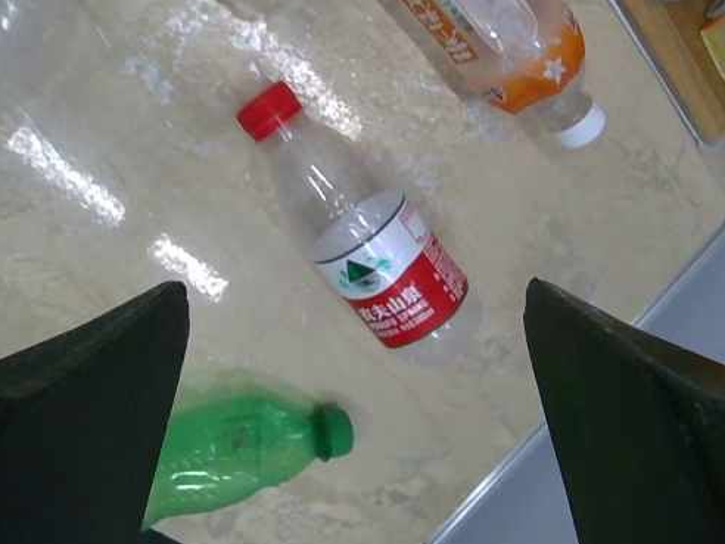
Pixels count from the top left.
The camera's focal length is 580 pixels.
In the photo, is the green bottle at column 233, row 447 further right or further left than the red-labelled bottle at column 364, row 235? Left.
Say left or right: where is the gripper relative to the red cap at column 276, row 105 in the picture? Right.
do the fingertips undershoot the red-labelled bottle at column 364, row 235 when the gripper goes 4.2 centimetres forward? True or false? True.
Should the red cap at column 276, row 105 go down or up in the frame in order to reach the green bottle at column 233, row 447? Down.
